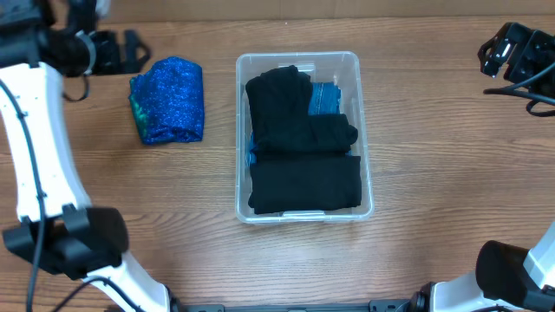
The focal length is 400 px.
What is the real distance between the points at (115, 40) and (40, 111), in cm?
21.7
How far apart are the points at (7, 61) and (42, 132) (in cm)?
9.1
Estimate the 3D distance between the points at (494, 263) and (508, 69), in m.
0.239
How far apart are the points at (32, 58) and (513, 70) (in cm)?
57.2
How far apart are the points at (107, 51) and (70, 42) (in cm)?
5.9
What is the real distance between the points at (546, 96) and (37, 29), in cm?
63.3
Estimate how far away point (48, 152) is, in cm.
43.7
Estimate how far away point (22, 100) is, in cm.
44.3
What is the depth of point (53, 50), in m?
0.479
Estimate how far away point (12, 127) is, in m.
0.439
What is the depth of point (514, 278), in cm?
41.8
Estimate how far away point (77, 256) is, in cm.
47.9
